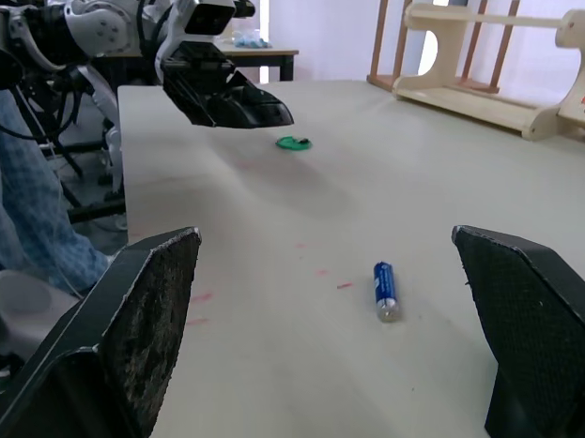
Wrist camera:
how much further back is point (33, 333) compared to point (515, 247)
Report lengths in cm.
Around 30.2 centimeters.
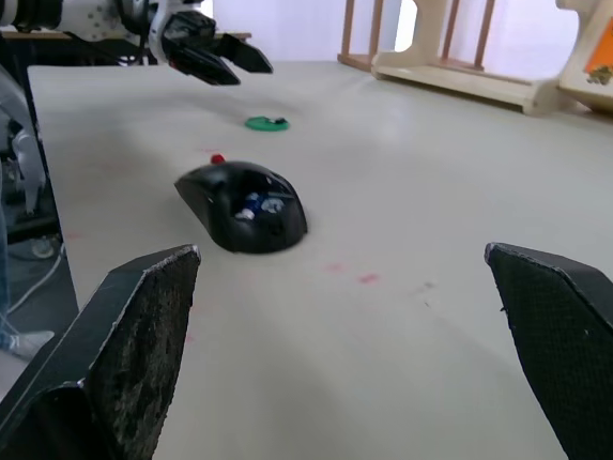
how much further back is point (350, 59) compared to point (295, 263)
Report lengths in cm.
Around 65.8 centimeters.
